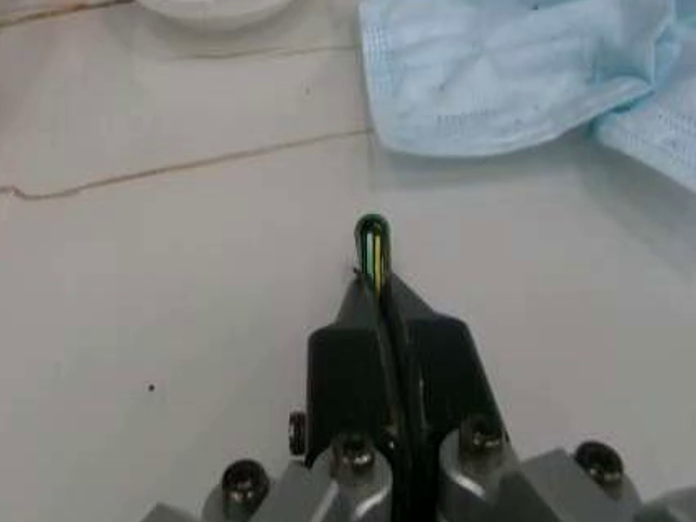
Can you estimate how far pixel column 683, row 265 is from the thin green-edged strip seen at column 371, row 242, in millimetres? 86 millimetres
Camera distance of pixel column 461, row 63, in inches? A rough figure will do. 8 inches
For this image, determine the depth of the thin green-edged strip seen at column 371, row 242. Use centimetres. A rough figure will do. 14 centimetres
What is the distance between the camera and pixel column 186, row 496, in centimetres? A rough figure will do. 11 centimetres
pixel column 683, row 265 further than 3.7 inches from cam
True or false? True
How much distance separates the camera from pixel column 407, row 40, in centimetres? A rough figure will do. 20 centimetres
